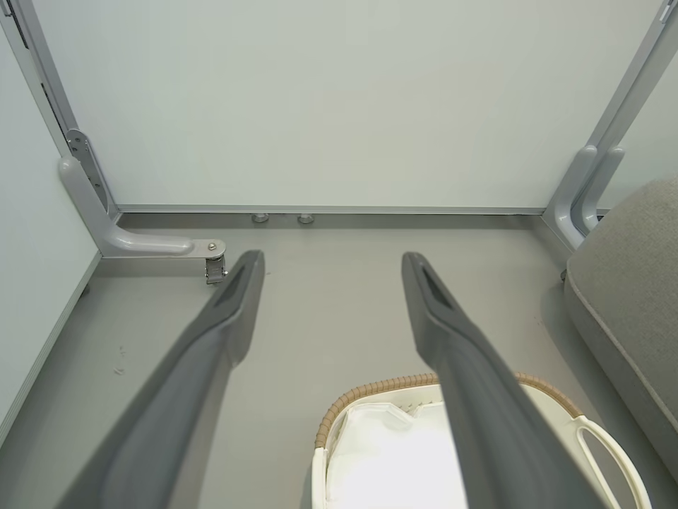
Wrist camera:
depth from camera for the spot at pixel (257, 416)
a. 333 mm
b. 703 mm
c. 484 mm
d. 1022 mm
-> c.
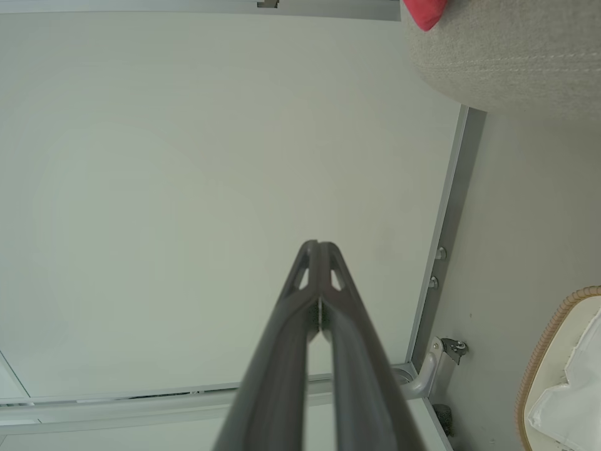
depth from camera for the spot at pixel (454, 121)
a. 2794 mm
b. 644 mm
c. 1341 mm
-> b.
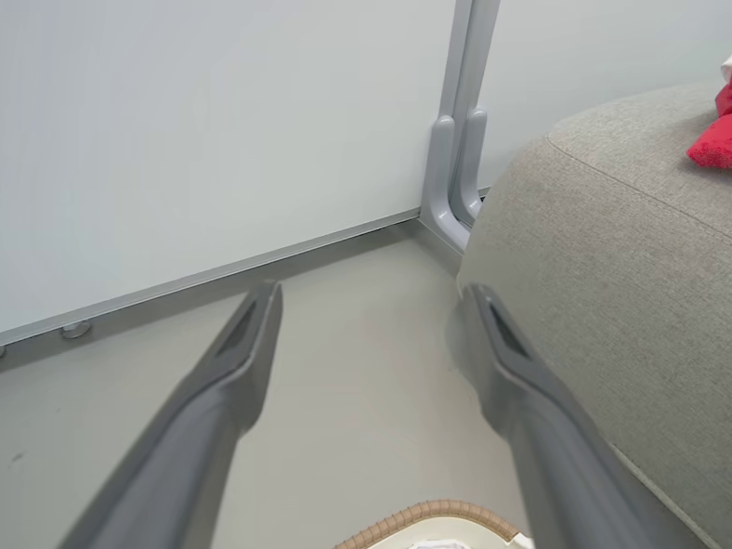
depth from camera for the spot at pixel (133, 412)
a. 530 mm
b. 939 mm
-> a.
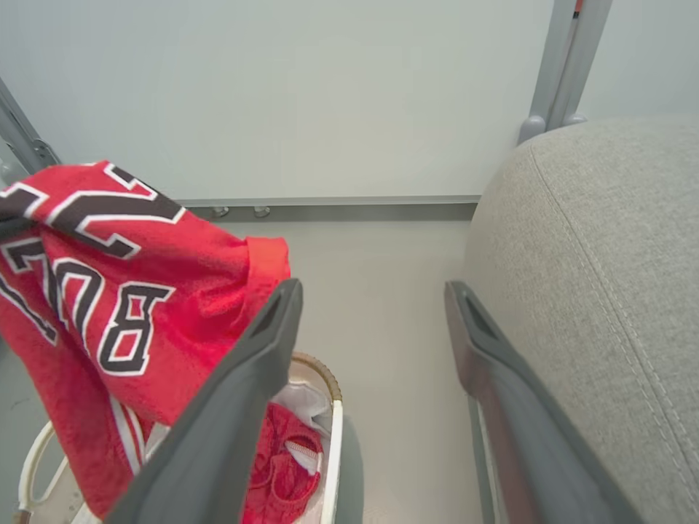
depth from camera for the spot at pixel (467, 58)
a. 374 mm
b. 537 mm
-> b.
